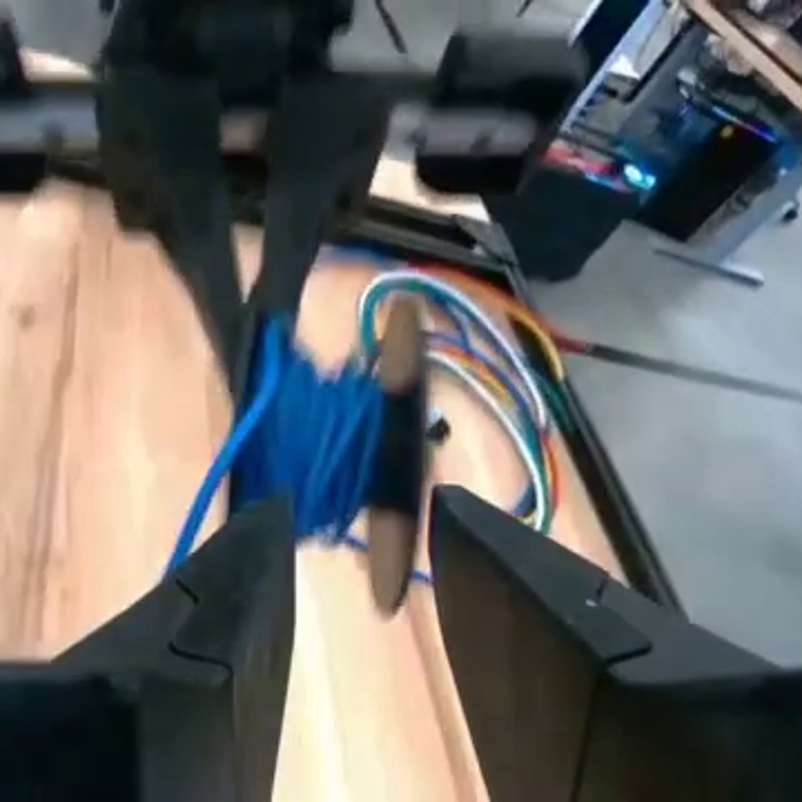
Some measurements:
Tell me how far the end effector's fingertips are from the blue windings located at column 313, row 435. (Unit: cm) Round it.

Approx. 5 centimetres.

